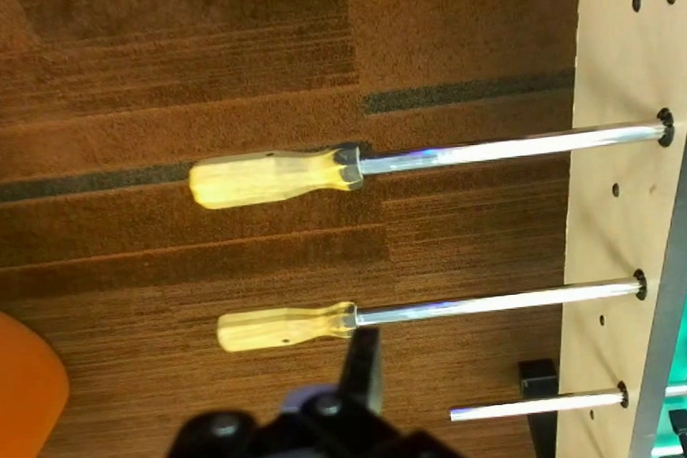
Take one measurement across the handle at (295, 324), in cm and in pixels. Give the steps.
Actual size ≈ 12.0 cm
Endpoints: (217, 334), (354, 318)
Size in the image = √((354 - 217)² + (334 - 318)²) = 138 px
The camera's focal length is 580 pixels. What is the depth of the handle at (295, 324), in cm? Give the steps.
Depth = focal length × actual size / size in the image = 580 × 12.0 / 138 = 50.4 cm
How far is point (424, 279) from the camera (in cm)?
151.2
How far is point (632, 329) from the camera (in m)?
0.568
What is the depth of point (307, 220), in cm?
138.9
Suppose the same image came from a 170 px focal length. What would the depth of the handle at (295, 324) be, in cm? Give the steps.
Depth = focal length × actual size / size in the image = 170 × 12.0 / 138 = 14.8 cm
